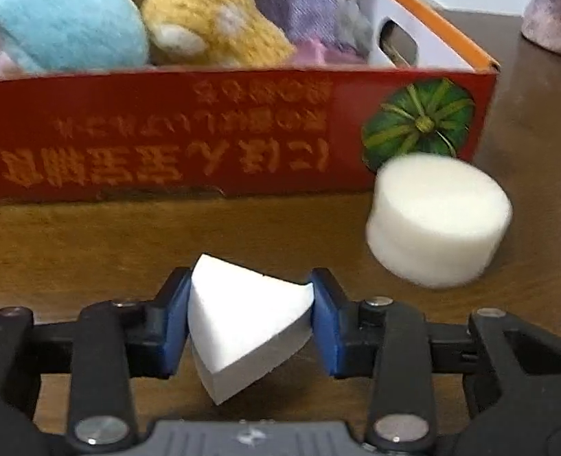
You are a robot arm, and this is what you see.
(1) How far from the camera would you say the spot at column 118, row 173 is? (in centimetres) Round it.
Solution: 23 cm
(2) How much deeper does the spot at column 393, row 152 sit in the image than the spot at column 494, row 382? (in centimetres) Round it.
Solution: 17 cm
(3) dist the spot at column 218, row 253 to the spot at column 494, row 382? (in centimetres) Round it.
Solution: 15 cm
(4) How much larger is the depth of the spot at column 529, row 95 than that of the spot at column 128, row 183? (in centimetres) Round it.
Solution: 15 cm
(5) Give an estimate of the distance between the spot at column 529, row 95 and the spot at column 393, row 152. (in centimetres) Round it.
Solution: 21 cm
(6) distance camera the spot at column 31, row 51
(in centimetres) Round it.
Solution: 19 cm
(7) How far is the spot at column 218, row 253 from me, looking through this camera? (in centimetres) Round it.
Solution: 22 cm
